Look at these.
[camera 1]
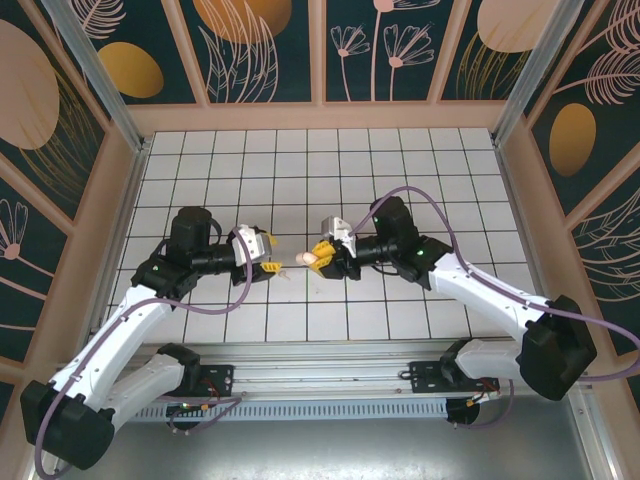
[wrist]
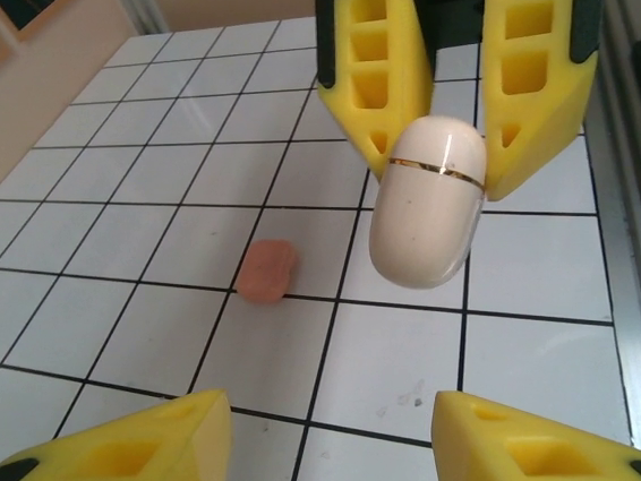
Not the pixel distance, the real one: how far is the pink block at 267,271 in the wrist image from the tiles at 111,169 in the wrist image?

307 mm.

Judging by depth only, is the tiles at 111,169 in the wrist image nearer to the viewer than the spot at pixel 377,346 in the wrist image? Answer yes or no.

No.

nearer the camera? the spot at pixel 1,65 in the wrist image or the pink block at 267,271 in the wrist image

The pink block at 267,271 in the wrist image.

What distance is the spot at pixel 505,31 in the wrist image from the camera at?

113 mm.

